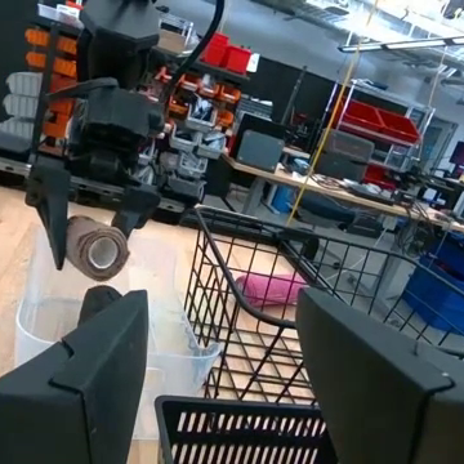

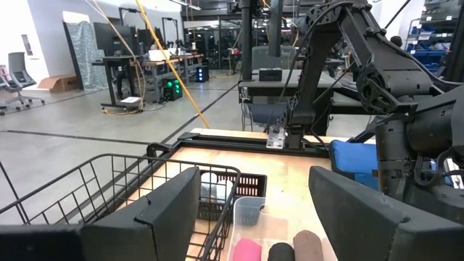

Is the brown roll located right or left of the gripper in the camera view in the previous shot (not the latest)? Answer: left
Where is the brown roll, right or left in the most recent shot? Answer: right
